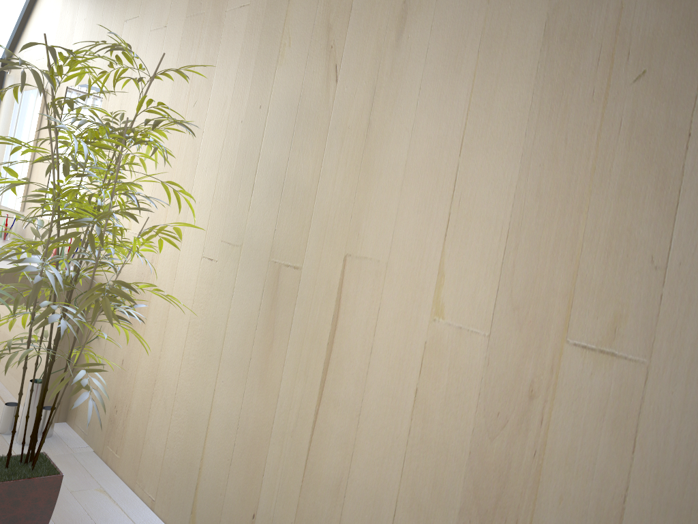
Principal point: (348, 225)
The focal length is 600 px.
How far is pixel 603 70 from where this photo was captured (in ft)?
4.44

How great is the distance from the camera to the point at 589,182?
134 cm

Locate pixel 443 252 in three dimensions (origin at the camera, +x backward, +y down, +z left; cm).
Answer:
(-159, 7, -25)

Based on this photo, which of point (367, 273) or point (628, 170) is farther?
point (367, 273)

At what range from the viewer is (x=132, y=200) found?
202 centimetres

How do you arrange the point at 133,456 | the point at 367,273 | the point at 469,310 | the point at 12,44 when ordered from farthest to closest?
1. the point at 12,44
2. the point at 133,456
3. the point at 367,273
4. the point at 469,310

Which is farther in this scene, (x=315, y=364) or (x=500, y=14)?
(x=315, y=364)

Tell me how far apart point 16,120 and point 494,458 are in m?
4.45

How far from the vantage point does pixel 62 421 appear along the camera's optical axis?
124 inches

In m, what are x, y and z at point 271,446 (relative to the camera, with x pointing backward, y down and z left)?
(-1.97, 0.72, 0.25)

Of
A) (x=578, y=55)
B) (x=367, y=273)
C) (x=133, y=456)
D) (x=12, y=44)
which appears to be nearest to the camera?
(x=578, y=55)

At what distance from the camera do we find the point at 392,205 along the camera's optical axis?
174cm

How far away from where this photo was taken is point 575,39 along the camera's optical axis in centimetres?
141

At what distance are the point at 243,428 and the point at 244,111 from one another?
3.89 ft

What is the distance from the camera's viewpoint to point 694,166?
1.19 m

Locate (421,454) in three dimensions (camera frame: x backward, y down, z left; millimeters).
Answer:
(-1548, 585, -186)

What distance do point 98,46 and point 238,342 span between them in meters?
2.35

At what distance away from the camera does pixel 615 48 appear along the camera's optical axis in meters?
1.34

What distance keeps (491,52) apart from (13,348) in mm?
1685

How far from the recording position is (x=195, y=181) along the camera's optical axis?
8.41 feet

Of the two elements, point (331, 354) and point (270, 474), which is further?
point (270, 474)

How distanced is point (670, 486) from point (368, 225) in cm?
99

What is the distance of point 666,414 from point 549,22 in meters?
0.92
